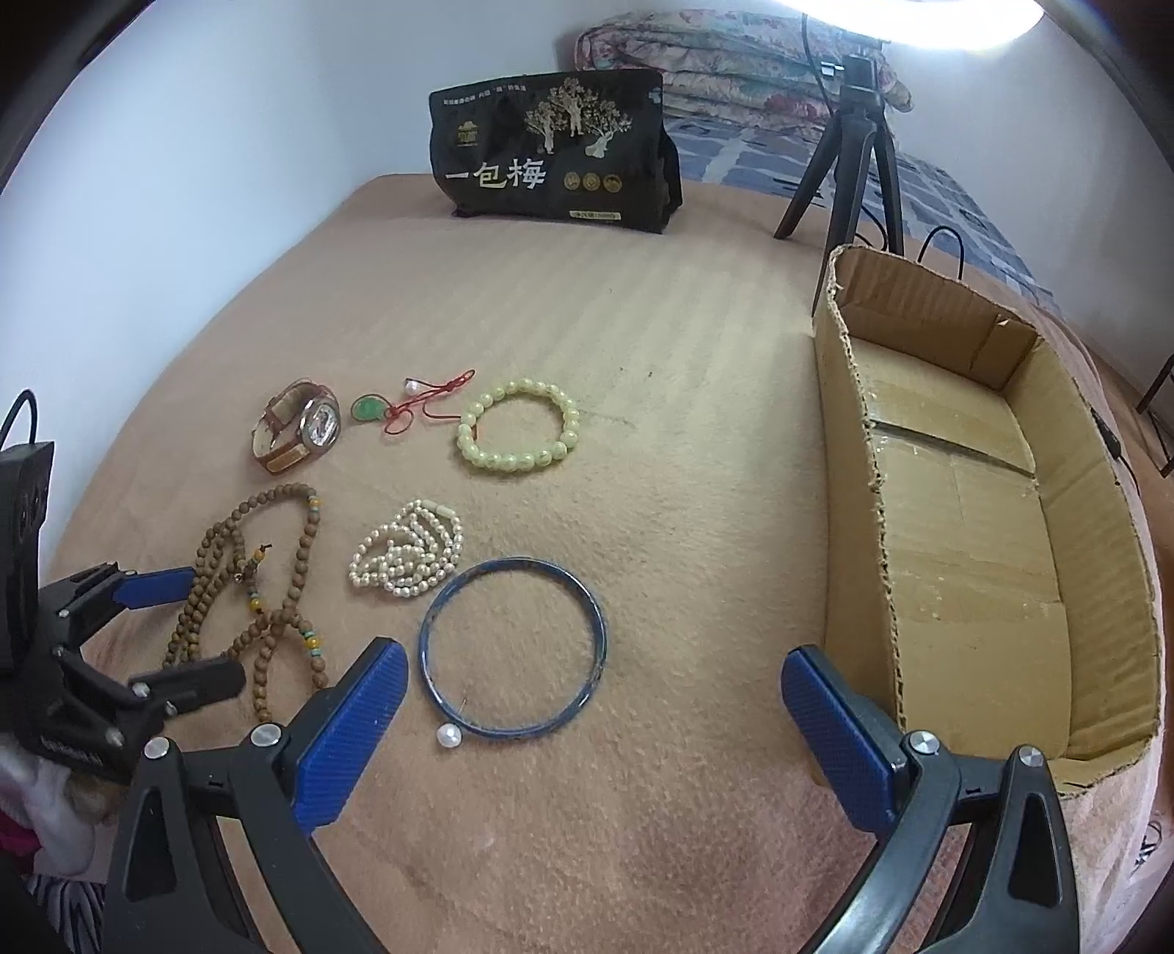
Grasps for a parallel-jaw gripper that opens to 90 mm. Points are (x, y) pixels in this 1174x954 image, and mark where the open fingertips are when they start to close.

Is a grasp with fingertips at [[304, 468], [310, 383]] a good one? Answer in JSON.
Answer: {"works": true}

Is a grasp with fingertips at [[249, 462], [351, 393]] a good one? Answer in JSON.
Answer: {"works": true}

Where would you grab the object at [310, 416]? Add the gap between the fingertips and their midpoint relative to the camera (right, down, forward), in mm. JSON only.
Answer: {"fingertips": [[249, 476], [346, 385]], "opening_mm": 82, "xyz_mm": [-174, -48, 223]}

